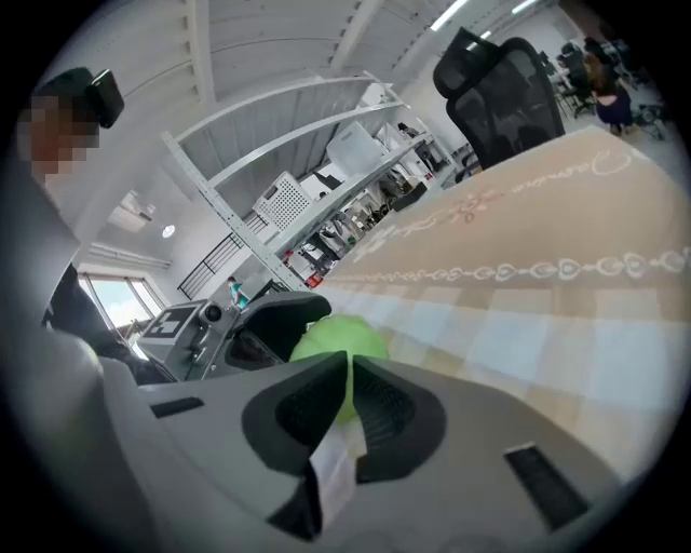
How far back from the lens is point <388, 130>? 61.1 in
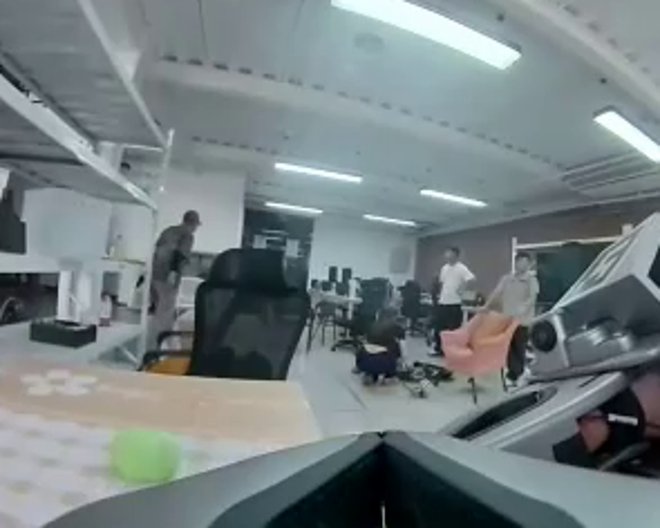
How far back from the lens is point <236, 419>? 25.8 in
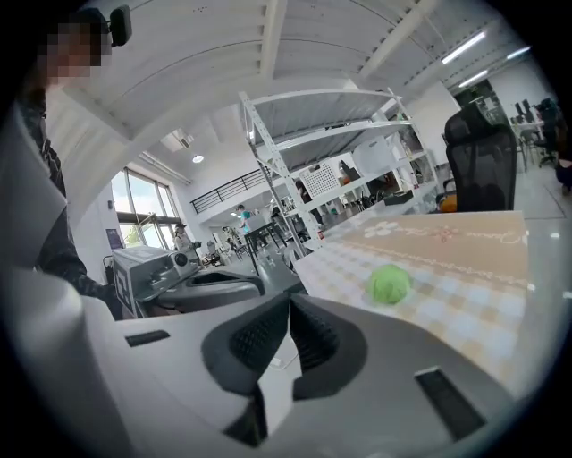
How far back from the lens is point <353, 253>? 20.7 in
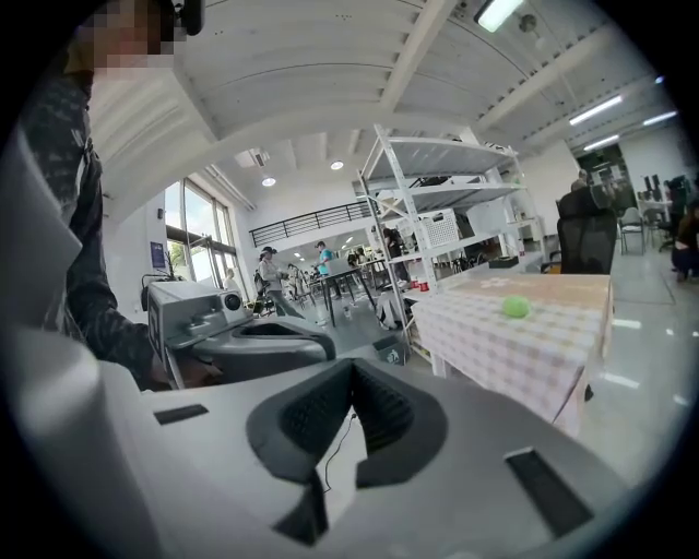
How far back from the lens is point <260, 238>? 252.4 in
